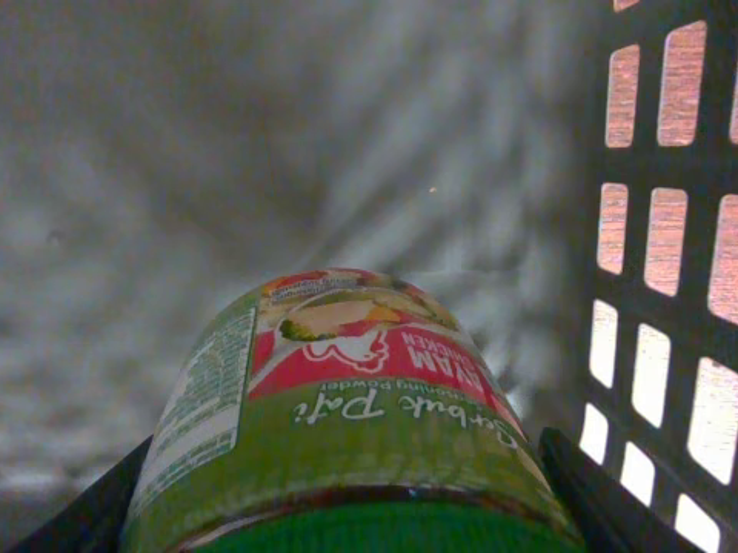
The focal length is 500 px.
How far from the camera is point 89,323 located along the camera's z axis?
0.594ft

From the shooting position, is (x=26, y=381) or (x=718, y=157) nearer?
(x=718, y=157)

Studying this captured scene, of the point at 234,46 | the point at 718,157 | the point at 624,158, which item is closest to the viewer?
the point at 718,157

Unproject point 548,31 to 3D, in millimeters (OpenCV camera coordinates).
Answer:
(54, -74, 151)

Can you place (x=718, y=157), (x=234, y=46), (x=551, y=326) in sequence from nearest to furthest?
(x=718, y=157), (x=234, y=46), (x=551, y=326)

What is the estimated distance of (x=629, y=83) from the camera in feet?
0.430

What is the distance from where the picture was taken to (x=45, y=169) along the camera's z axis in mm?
167

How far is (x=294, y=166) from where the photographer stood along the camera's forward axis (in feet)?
0.544

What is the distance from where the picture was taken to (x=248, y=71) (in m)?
0.158

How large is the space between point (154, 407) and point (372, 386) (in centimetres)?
15.4

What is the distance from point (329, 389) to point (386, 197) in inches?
4.41

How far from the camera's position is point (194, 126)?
0.534 ft

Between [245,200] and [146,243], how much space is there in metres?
0.039

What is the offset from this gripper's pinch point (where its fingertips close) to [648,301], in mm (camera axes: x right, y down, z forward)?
(75, -28, 36)

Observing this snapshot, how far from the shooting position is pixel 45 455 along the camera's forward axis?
19.6 centimetres

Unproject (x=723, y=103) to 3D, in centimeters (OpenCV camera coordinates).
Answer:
(7.3, -3.6, 10.3)

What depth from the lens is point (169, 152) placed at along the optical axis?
16.5 centimetres

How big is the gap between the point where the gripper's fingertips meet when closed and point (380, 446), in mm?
41

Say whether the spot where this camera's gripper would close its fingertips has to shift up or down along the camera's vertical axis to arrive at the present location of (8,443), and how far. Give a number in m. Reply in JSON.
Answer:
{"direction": "down", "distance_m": 0.032}

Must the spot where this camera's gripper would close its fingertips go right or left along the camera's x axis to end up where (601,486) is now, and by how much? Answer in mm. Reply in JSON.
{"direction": "right", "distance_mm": 34}

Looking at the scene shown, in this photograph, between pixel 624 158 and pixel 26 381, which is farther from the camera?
pixel 26 381

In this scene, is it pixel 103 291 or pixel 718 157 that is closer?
pixel 718 157

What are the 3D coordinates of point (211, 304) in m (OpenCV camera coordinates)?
(-0.057, 0.010, 0.178)

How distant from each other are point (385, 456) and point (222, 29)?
14.7cm

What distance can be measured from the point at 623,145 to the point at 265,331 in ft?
0.369

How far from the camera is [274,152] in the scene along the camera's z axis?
0.540ft

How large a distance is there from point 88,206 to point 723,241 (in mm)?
184
